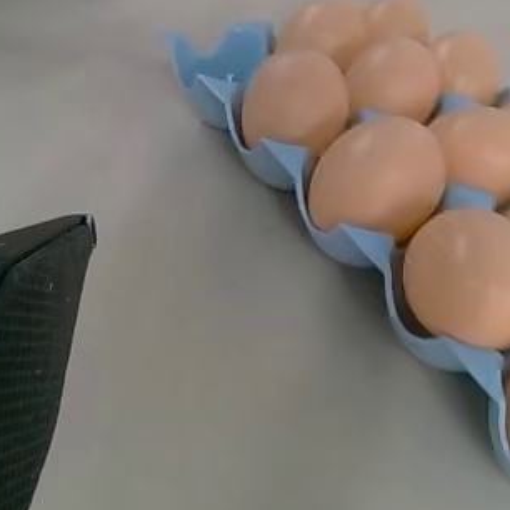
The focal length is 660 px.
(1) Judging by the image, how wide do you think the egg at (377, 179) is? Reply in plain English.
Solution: Approximately 45 mm.
